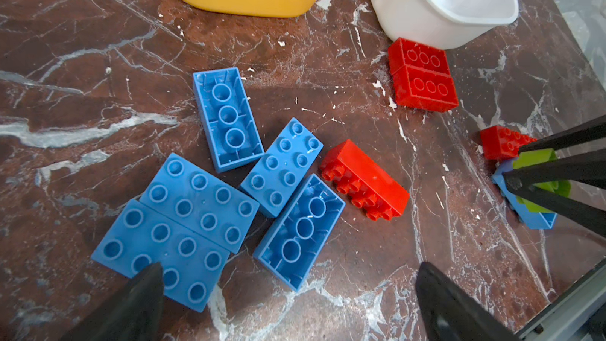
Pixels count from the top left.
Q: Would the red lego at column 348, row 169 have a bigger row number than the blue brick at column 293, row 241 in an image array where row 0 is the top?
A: No.
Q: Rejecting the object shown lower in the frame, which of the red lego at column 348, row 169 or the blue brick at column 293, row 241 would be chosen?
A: The red lego.
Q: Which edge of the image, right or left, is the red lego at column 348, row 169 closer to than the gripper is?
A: Right.
